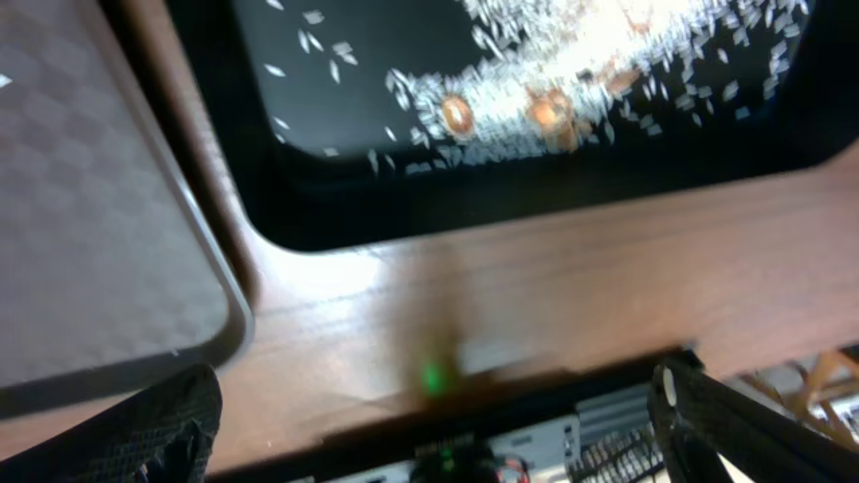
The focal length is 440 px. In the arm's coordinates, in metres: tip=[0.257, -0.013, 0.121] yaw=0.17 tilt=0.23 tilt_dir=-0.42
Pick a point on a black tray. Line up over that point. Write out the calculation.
Black tray: at (329, 200)
Where the gripper would land: (373, 167)
Gap right in the image: about -0.022 m
Gap up in the image: about -0.014 m
Image right, in the arm's axes = (cos(yaw), sin(yaw)) = (cos(0.17), sin(0.17)) = (0.986, 0.169)
Image up, in the arm's axes = (-sin(yaw), cos(yaw)) = (-0.169, 0.986)
Move = gap right * image right + gap up * image up = -0.022 * (0.986, 0.169) + (-0.014) * (-0.169, 0.986) = (-0.019, -0.018) m
Goal = tip + move = (0.257, -0.013) + (-0.019, -0.018) = (0.238, -0.031) m
Distance to move = sqrt((-0.019)^2 + (-0.018)^2) = 0.026 m
Lined up before moving (within 0.02 m)? 0.026 >= 0.02, so no
